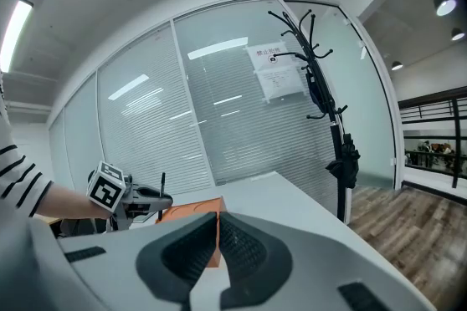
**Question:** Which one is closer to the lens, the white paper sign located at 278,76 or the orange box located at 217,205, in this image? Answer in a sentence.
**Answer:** Of the orange box located at 217,205 and the white paper sign located at 278,76, the one nearer the lens is the orange box.

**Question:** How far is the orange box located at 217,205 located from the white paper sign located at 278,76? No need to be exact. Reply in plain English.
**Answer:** Straight-line distance, the orange box located at 217,205 to the white paper sign located at 278,76: 96 cm.

